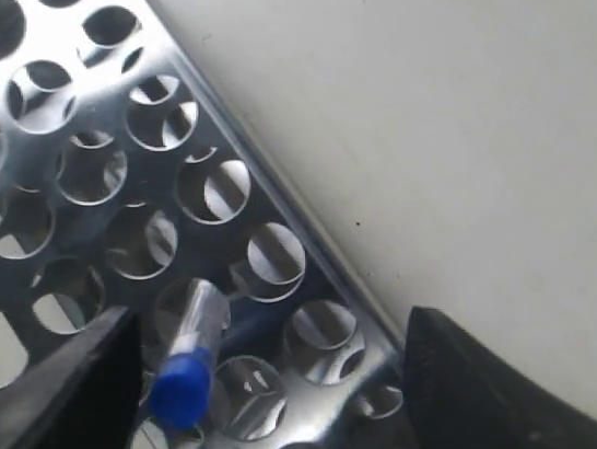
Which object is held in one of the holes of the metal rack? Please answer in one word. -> Tube
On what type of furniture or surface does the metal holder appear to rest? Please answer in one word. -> Table
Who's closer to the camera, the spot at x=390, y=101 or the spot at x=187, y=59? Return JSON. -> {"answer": "spot at x=187, y=59"}
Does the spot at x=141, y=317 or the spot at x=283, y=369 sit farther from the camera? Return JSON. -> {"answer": "spot at x=283, y=369"}
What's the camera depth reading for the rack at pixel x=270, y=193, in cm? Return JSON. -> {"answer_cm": 14.8}
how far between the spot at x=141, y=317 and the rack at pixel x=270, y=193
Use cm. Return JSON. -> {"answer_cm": 5.4}
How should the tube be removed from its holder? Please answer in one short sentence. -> Grip the tube gently and lift it straight out along the axis of its hole.
